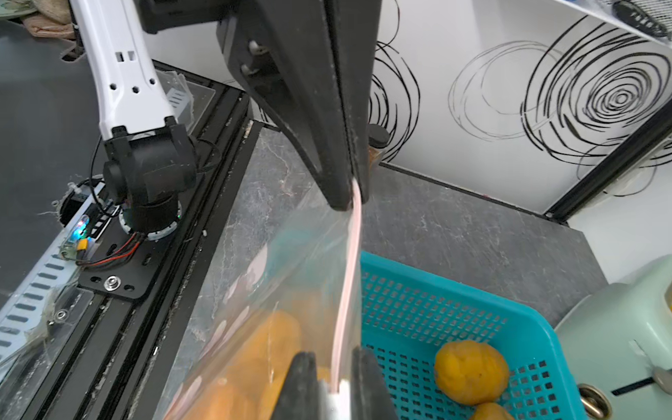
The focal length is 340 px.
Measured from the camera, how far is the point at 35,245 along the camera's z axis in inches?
15.13

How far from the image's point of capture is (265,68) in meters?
0.13

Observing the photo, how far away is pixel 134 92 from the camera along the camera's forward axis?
32.3 centimetres

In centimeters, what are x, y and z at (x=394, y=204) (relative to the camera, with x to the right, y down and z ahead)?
(10.2, -1.2, 61.1)

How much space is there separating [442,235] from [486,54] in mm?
298

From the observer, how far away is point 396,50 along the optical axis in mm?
575

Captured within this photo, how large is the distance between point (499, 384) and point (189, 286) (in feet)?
1.23

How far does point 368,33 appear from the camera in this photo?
0.357 feet

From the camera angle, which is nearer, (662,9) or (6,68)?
(662,9)

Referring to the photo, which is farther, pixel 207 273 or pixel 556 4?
pixel 556 4

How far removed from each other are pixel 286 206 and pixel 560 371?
1.270ft

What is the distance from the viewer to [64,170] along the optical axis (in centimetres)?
44.3

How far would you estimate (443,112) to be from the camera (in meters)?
0.65

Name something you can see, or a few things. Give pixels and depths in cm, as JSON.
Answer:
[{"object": "white slider", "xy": [336, 403], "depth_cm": 8.4}, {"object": "strip", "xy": [350, 282], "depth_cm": 10.3}]

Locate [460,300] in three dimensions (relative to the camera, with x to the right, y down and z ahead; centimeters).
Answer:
(14.4, 9.6, 41.4)

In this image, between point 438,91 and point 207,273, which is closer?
point 207,273

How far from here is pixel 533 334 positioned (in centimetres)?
42.4

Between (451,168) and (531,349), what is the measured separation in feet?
1.30
